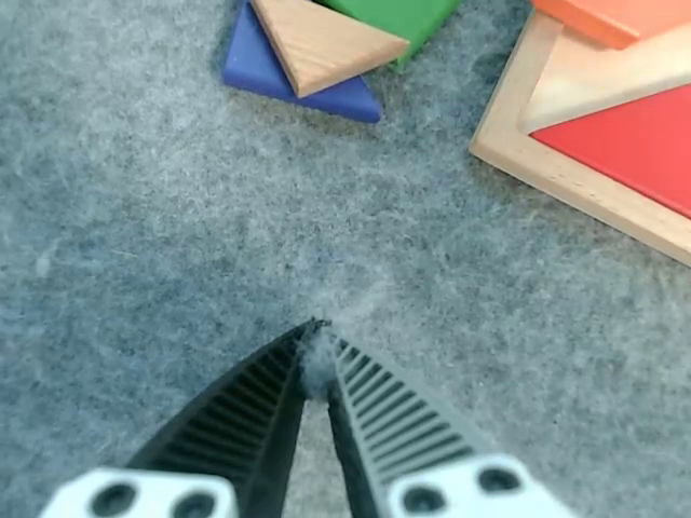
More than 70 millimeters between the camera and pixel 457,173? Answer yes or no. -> Yes.
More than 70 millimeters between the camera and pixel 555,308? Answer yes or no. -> Yes.
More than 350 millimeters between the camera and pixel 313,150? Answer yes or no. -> No.
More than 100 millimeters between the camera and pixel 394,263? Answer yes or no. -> Yes.
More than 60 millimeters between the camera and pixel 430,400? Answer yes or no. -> Yes.
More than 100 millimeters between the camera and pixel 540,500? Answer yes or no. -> No.
